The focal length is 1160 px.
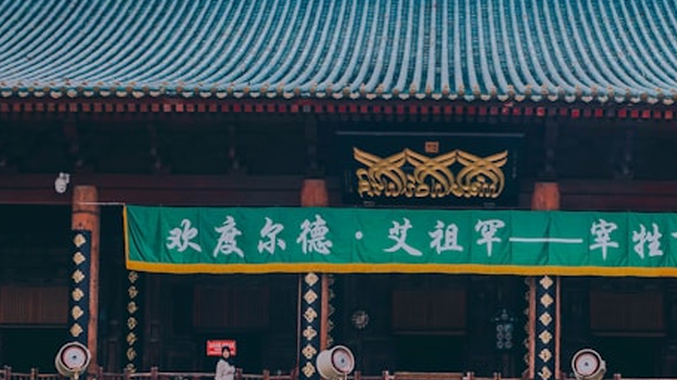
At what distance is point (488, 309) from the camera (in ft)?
61.9

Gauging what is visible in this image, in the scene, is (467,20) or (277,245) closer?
(277,245)

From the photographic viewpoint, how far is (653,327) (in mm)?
18661

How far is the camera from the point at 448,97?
48.0 feet

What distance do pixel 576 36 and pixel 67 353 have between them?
924 centimetres

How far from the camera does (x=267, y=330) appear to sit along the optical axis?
19.2 meters

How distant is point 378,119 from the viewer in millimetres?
16004

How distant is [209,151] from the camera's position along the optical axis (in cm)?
1667

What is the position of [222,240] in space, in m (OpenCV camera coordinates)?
(-1.58, 0.69, 16.04)

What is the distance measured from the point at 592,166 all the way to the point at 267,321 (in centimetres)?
618

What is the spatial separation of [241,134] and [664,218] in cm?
600

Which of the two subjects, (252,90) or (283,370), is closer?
(252,90)

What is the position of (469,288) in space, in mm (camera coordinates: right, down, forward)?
(2159, 1619, 18921)

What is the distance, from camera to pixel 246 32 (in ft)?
62.5

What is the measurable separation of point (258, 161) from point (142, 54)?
2.90 meters

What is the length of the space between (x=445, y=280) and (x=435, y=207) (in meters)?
2.90

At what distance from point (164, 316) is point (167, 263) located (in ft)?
11.5

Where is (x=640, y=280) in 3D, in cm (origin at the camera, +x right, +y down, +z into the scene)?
(498, 150, 1870)

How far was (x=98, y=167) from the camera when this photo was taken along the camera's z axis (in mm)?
16699

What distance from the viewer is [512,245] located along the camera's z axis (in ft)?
51.2
